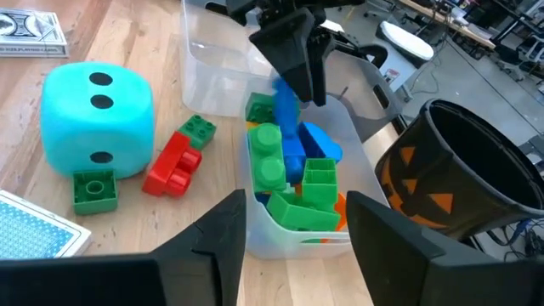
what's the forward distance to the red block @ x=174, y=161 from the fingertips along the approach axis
15.6 cm

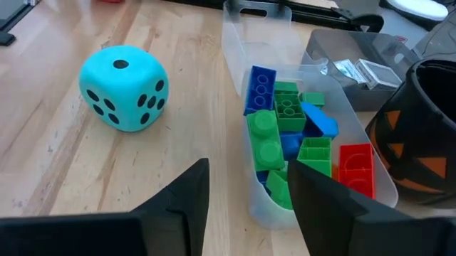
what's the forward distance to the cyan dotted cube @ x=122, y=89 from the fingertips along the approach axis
15.6 cm

